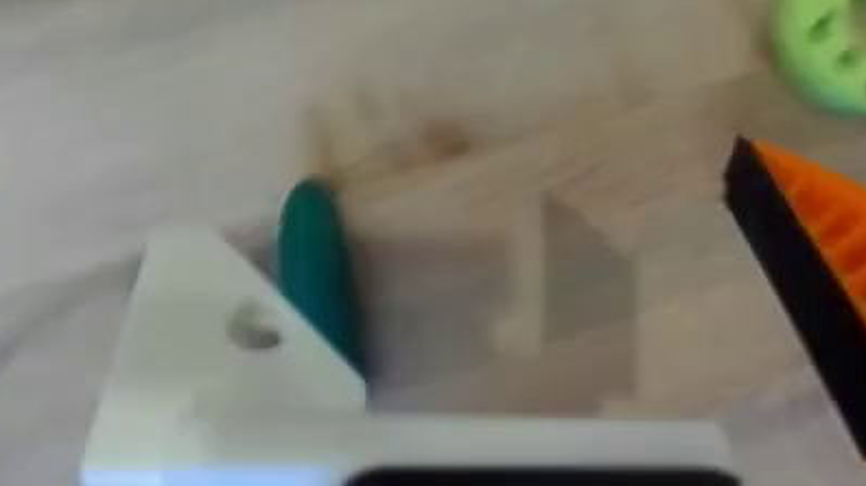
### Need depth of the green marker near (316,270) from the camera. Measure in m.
0.339 meters.

